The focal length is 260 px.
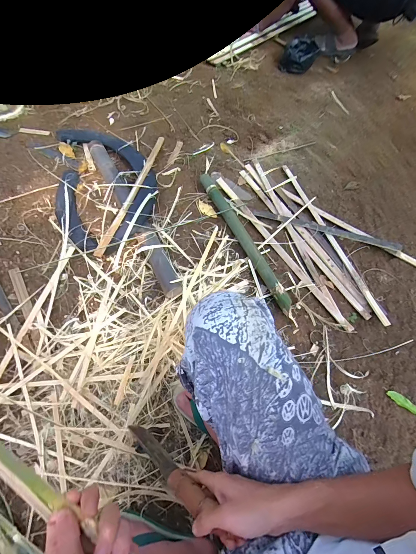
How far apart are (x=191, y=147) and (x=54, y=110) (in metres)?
0.675

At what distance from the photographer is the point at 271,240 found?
89.2cm

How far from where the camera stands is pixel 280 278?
33.07 inches

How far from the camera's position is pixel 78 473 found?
1.957 ft

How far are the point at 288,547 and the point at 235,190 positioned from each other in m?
0.978

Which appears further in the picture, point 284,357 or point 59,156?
point 59,156

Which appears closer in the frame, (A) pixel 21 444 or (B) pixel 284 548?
(B) pixel 284 548

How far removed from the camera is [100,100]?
1.259 meters

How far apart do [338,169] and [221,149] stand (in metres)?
0.502

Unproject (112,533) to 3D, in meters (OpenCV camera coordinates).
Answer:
(-0.090, 0.244, 0.246)

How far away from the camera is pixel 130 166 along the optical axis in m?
1.063

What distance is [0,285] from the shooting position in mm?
764

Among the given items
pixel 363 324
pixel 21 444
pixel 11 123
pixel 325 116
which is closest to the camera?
pixel 21 444

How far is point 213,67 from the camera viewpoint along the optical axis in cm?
138.5

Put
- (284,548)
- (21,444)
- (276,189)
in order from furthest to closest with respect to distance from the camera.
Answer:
(276,189) → (21,444) → (284,548)

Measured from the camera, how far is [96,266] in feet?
2.719

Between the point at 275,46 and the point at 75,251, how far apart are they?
1707 millimetres

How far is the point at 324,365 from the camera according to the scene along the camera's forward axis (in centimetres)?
72.7

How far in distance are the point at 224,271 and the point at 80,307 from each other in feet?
1.478

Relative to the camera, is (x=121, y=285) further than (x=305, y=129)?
No

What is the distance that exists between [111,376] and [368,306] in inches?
30.22

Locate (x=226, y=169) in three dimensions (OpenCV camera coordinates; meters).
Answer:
(0.076, -0.440, 1.065)

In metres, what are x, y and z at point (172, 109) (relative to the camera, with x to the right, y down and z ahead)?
(-0.166, -0.795, 1.234)
